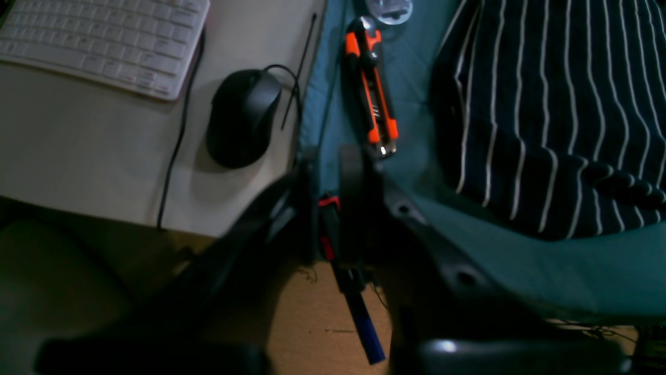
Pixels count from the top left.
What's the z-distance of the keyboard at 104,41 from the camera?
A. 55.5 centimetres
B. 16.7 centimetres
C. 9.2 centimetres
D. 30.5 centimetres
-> D.
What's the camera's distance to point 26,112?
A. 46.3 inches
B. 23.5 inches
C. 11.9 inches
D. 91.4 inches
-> C.
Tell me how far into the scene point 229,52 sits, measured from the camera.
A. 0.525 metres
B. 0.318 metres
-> B.
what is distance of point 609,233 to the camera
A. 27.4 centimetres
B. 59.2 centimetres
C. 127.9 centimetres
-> A.
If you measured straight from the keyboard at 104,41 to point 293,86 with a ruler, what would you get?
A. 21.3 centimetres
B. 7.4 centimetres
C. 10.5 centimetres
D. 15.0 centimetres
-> A.
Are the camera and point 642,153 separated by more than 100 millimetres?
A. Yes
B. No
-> A.
